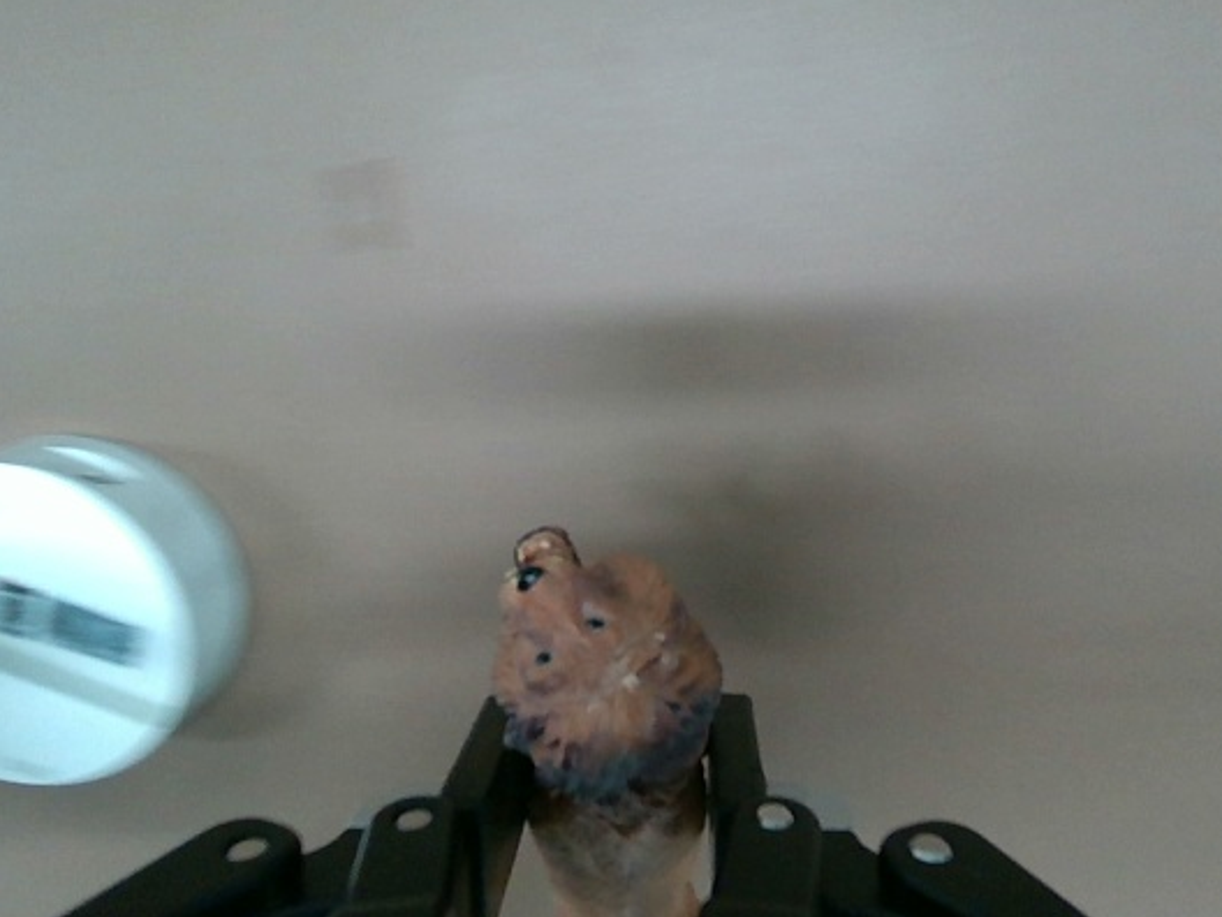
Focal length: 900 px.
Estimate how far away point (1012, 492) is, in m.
0.31
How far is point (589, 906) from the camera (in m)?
0.16
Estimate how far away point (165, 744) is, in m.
0.35
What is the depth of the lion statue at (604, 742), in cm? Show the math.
Actual size ≈ 3.0 cm
Edges: (505, 736), (704, 749)
Size in pixels = √((704 - 505)² + (749 - 736)²) = 199 px
Distance from the camera = focal length × actual size / size in pixels = 900 × 3.0 / 199 = 13.6 cm
